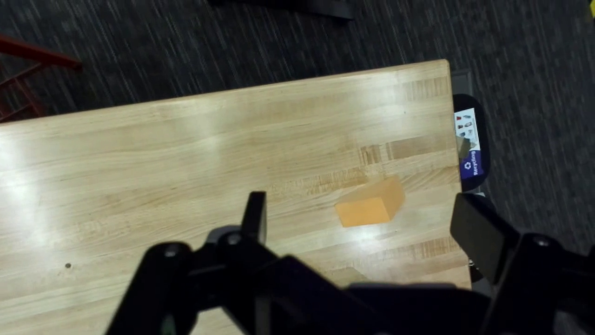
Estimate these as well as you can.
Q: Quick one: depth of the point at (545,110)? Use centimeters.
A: about 167.2 cm
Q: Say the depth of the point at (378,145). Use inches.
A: about 19.7 in
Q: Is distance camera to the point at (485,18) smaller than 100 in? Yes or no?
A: yes
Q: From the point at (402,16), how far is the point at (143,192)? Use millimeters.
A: about 1391 mm
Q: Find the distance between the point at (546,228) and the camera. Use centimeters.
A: about 175.7 cm
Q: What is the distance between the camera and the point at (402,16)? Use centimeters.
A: about 146.7 cm
